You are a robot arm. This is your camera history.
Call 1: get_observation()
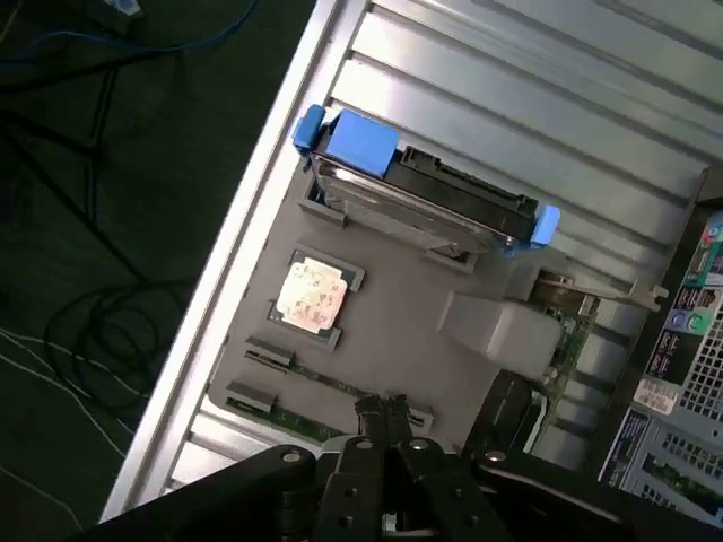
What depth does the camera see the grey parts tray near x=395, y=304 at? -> 13.2 in
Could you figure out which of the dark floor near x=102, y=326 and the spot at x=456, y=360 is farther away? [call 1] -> the dark floor near x=102, y=326
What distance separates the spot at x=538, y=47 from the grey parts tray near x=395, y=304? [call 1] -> 9.0 in
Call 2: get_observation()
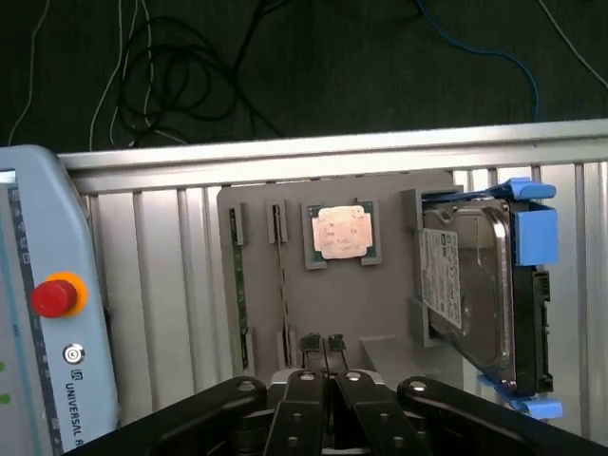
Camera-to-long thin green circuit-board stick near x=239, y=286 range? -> 12.7 in
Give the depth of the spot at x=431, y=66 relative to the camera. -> 44.8 in
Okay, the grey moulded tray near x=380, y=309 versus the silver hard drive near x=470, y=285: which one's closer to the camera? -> the silver hard drive
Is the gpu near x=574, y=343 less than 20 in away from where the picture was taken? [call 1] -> yes
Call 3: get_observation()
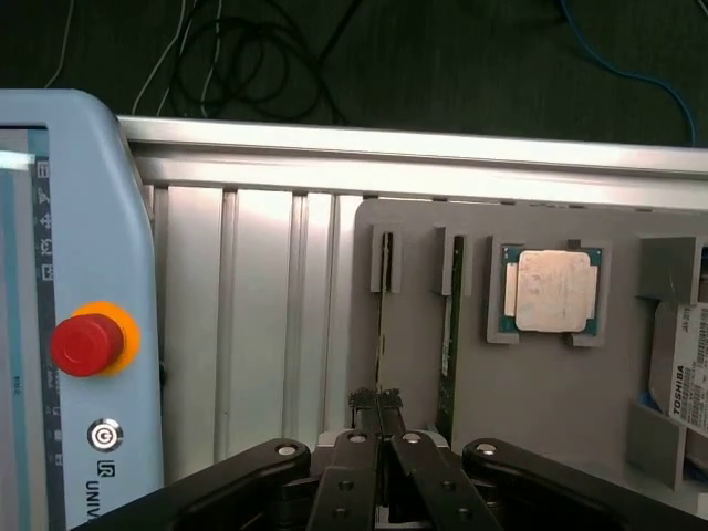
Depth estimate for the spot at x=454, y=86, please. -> 41.4 in
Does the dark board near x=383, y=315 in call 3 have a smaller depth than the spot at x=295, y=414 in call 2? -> no
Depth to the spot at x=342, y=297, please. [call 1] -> 12.6 in
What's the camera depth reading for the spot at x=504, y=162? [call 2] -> 13.2 in
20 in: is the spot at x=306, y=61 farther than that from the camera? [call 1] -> no
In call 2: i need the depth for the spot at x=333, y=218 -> 12.3 in
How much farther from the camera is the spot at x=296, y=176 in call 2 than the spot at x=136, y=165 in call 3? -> 3.4 in
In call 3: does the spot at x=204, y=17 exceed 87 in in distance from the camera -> no
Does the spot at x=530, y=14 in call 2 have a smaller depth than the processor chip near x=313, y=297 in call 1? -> no
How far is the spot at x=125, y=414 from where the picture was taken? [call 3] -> 8.6 in
